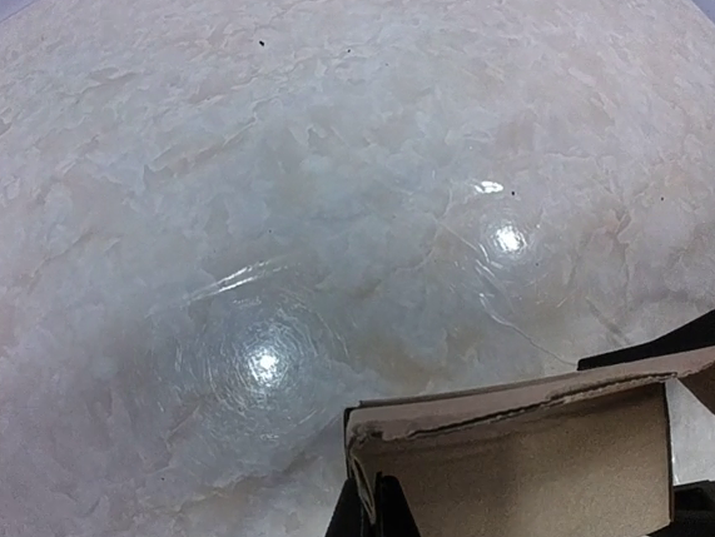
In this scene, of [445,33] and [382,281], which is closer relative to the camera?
[382,281]

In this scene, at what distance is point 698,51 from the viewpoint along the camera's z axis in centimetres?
33.8

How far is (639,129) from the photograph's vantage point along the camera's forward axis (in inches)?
11.37

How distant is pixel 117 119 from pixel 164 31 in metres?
0.094

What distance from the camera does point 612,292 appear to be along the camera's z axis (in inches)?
9.56

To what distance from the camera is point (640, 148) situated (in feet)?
0.926

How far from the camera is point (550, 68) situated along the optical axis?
0.993 ft

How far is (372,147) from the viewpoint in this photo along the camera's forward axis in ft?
0.883

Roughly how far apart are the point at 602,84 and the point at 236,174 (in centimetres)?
29.2

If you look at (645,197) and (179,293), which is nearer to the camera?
(179,293)

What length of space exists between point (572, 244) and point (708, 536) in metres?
0.187

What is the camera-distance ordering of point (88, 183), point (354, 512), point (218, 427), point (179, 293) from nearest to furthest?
point (354, 512)
point (218, 427)
point (179, 293)
point (88, 183)

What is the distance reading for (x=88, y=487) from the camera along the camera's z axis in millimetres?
196

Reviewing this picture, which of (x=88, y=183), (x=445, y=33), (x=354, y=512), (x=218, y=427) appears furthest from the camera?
(x=445, y=33)

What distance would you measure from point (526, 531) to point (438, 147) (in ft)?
0.740

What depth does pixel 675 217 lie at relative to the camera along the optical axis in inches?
10.38

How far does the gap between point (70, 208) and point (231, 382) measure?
0.535ft

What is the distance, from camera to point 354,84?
28.6cm

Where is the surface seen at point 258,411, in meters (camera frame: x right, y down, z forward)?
(-0.051, 0.073, 0.216)

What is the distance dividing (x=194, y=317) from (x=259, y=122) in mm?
132

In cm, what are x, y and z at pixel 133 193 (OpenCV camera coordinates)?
(-14.3, -4.8, 25.5)

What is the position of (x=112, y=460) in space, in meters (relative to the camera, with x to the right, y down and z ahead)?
(-0.136, 0.105, 0.202)

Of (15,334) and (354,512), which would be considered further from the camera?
(15,334)
